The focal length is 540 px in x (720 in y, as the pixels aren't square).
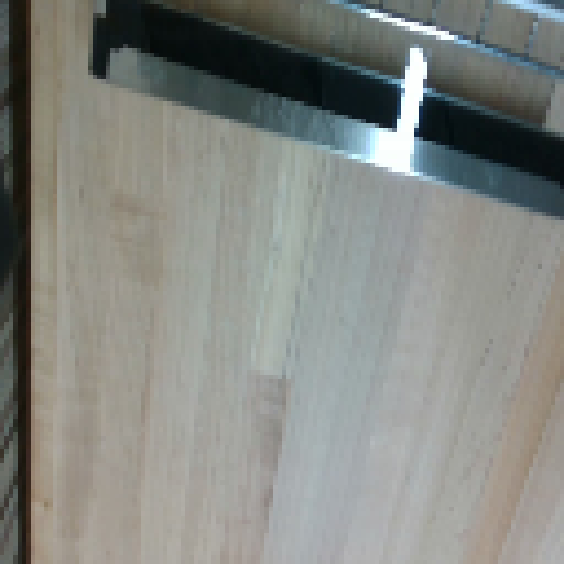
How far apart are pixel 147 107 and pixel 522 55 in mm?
224

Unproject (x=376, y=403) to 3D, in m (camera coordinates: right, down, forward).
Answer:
(0.071, 0.070, 0.412)

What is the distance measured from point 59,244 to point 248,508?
21.5 cm

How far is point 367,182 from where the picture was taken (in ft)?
1.150

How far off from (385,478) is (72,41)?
324mm

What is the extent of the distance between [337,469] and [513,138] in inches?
8.91

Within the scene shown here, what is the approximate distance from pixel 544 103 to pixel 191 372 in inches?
10.59

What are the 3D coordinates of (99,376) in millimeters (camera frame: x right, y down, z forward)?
(-134, 53, 399)

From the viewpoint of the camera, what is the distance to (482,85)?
330mm

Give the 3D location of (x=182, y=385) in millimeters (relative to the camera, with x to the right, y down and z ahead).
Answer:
(-74, 58, 402)

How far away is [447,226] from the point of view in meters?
0.363

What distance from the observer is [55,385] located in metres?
0.403

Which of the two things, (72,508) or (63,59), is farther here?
(72,508)

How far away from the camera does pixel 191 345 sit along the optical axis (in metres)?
0.390

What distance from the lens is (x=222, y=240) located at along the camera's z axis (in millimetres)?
362

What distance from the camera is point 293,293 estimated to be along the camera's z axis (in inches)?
14.85

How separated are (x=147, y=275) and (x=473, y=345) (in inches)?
9.25

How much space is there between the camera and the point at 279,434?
420 millimetres

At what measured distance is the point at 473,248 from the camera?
0.370 meters
